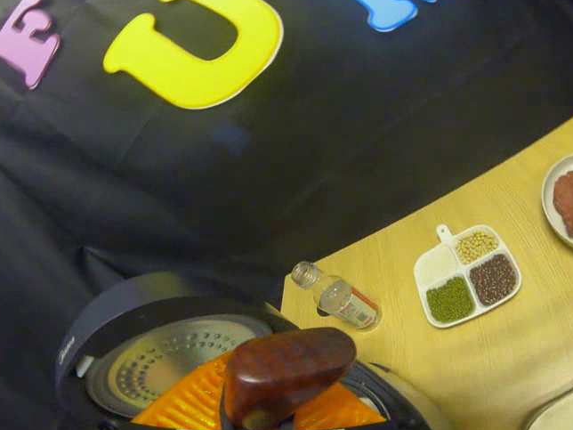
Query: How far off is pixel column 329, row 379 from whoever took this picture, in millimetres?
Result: 62 millimetres.
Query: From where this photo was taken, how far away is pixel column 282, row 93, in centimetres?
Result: 45.5 centimetres.
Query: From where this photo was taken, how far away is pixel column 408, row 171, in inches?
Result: 20.2 inches.
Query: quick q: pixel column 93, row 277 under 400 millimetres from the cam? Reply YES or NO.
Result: NO.
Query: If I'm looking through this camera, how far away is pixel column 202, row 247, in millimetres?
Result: 670 millimetres.
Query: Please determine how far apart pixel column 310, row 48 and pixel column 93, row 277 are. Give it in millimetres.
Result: 819 millimetres.
